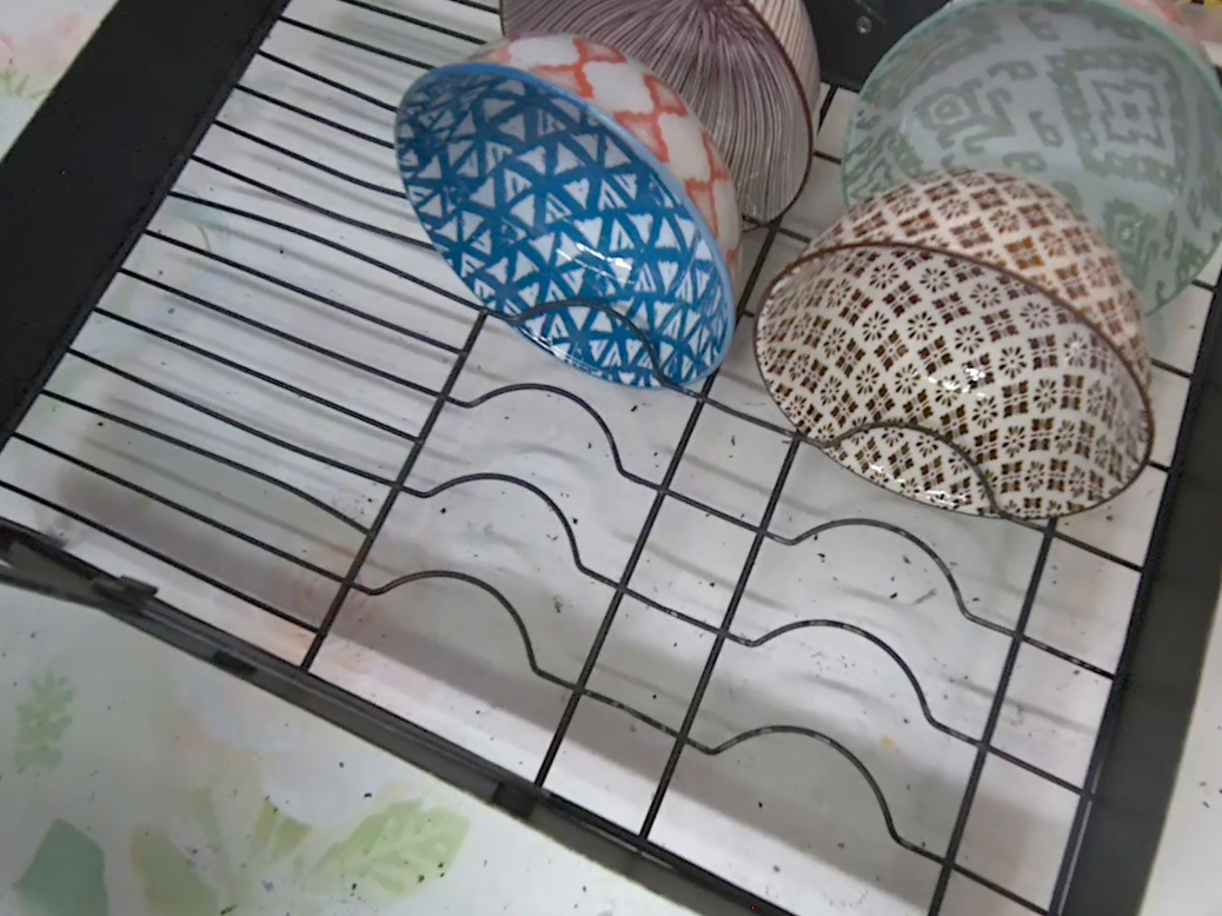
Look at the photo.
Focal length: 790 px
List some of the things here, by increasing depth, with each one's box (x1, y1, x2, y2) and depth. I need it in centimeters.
brown patterned bowl: [755, 174, 1154, 519], 27.3 cm
blue patterned bowl: [396, 36, 742, 387], 28.8 cm

